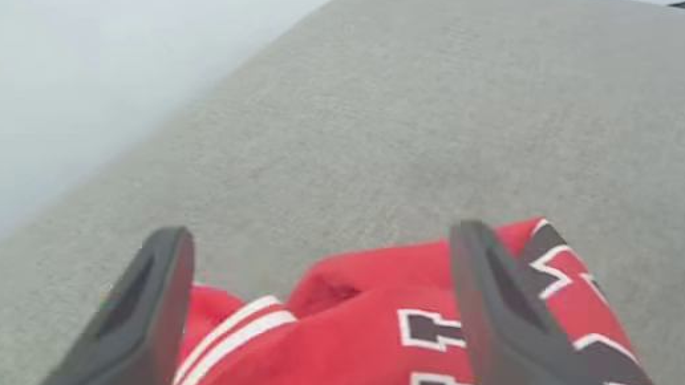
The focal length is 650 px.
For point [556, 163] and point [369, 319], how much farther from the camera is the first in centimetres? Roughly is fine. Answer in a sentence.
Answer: It's 18 cm farther away.
